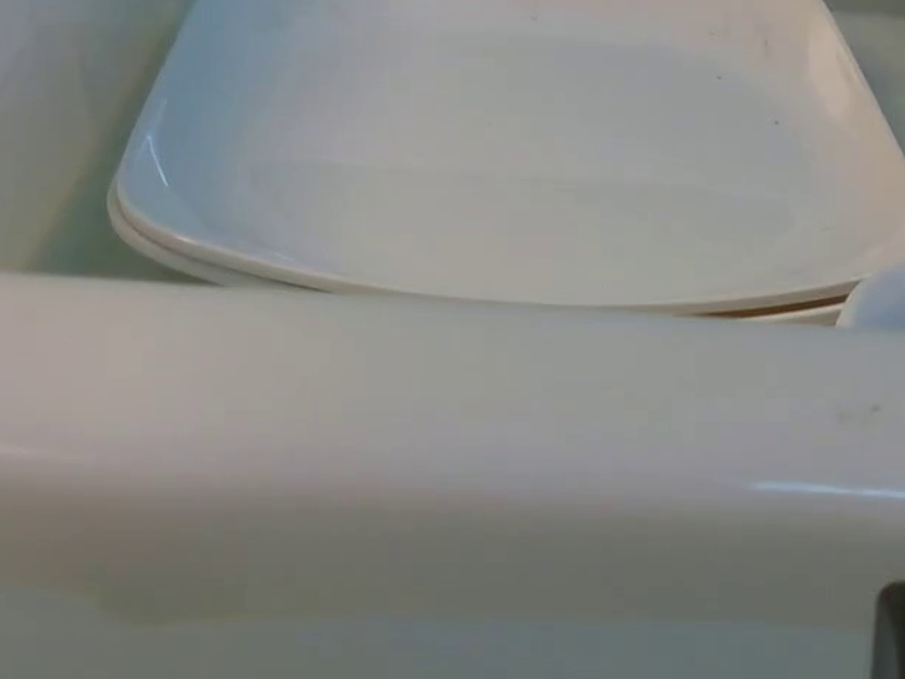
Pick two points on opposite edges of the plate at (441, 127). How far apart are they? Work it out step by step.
True size: about 22.5 cm
Opposite edges: (147, 102), (900, 154)
Apparent size = sqrt((900 - 147)^2 + (154 - 102)^2) = 755 px
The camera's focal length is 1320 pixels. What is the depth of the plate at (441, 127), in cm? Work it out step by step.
Distance = focal length * true size / apparent size = 1320 * 22.5 / 755 = 39.3 cm
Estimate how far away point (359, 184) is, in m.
0.39
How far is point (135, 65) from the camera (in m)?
0.47
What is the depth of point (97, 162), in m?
0.43
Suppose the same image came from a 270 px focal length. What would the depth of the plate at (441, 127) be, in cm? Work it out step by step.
Distance = focal length * true size / apparent size = 270 * 22.5 / 755 = 8.0 cm
